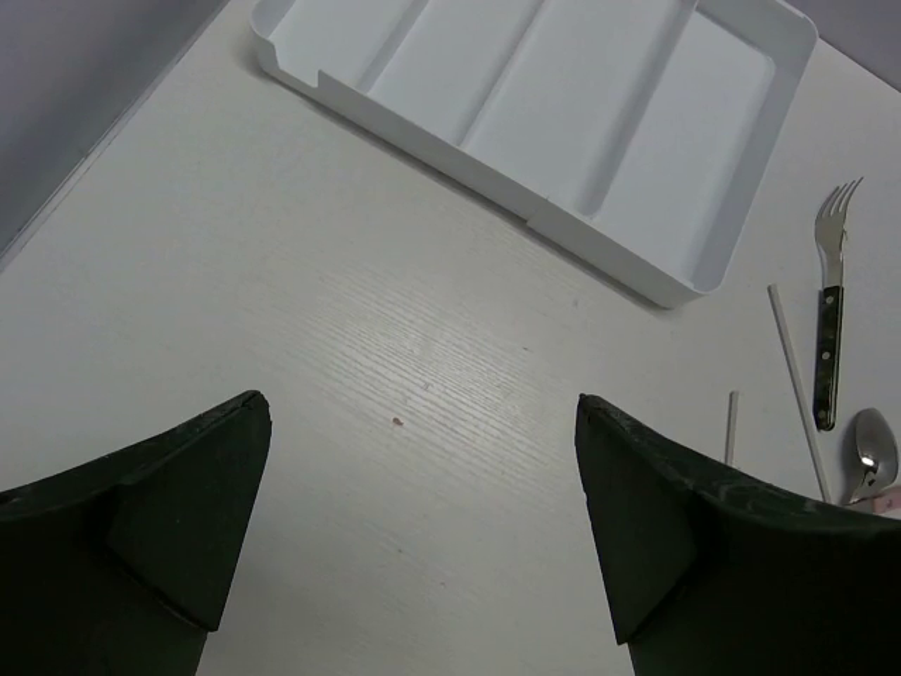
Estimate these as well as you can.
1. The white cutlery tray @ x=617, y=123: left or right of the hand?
right
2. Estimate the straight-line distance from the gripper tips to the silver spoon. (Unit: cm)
43.6
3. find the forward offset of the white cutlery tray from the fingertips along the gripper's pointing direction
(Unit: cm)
32.5
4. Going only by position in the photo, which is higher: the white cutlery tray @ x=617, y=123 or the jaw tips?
the white cutlery tray @ x=617, y=123
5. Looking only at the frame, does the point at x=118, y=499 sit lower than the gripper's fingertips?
yes
